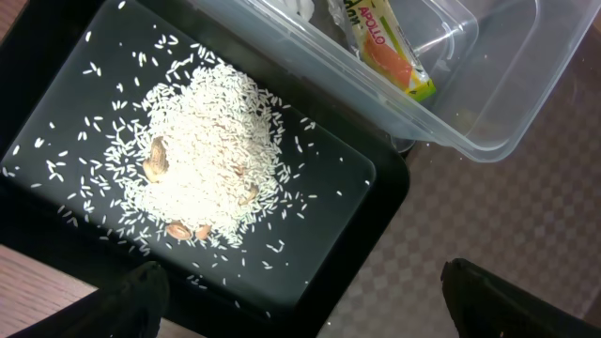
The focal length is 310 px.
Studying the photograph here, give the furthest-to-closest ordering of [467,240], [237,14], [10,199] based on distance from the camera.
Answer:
[467,240] > [10,199] > [237,14]

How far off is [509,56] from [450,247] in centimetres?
17.3

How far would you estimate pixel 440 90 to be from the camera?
260 mm

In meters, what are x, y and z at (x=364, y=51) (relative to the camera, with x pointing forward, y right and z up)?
(0.245, 0.050, 0.095)

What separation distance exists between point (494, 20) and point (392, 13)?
9.4 centimetres

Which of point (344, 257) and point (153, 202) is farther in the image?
point (344, 257)

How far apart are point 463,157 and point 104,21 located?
0.315m

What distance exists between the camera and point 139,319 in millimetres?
86

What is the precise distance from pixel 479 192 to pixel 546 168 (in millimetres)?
78

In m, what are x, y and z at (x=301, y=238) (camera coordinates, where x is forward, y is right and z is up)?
(0.262, -0.001, -0.059)

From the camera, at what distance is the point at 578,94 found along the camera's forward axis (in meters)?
0.299

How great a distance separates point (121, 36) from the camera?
221 mm

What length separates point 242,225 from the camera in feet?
0.823

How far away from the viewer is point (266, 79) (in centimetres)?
23.8

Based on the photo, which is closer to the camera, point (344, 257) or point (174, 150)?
point (174, 150)

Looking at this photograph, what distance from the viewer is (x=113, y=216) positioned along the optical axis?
23.3cm

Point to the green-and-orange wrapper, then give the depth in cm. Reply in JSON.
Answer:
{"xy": [394, 56], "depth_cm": 24.0}

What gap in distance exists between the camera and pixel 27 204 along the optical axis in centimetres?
22.1

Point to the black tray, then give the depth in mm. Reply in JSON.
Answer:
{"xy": [56, 123], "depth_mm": 220}
